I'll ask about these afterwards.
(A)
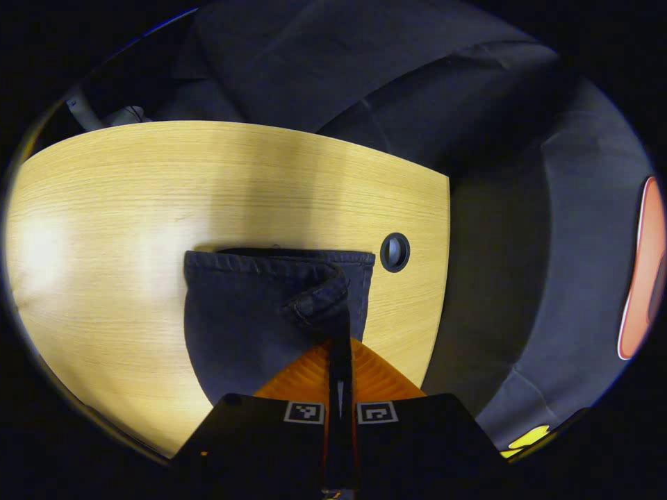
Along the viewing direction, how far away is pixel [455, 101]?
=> 25.1 cm
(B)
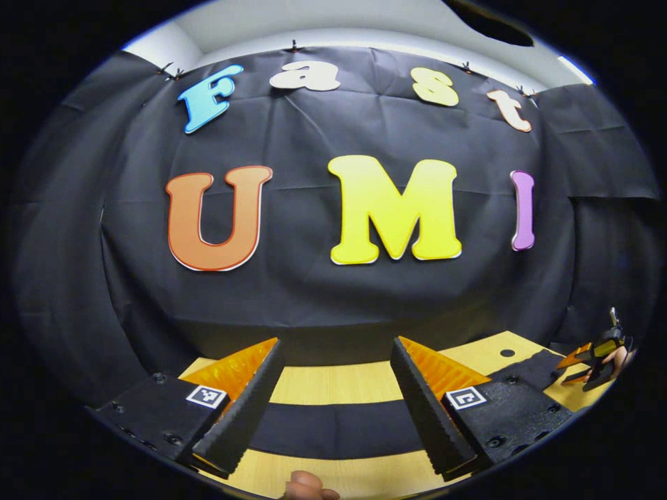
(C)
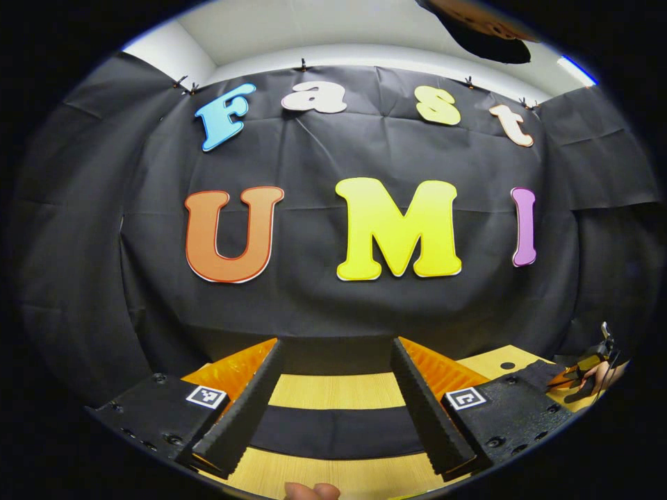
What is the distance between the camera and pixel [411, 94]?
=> 58.1 cm
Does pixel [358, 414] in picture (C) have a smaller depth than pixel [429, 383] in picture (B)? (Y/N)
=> N
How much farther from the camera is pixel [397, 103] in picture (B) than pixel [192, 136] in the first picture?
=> 36.0 cm
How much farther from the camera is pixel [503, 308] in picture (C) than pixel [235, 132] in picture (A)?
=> 41.0 cm
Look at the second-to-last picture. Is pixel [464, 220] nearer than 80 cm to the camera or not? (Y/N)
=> Y
